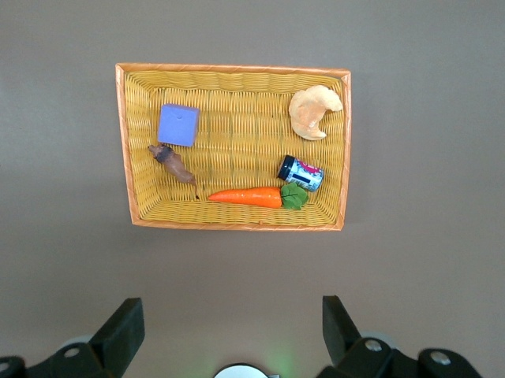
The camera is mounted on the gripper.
Which one would leave more free room on a small plate if set down on it, the purple cube near (177, 118) or the yellow basket near (246, 135)?
1: the purple cube
2: the yellow basket

1

For a close-range photo scan at the same distance, which of the purple cube near (177, 118) or the yellow basket near (246, 135) would take more shots to cover completely?
1: the yellow basket
2: the purple cube

1

